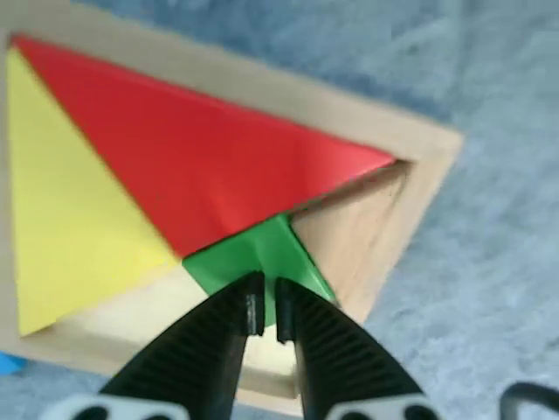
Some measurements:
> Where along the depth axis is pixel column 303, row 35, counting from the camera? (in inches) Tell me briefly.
Roughly 3.6 inches from the viewpoint.
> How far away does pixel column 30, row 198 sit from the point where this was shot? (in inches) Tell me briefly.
It's 4.3 inches away.
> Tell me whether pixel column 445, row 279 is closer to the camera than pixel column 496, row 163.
No.
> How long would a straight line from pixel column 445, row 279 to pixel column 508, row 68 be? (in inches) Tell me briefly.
I get 2.6 inches.
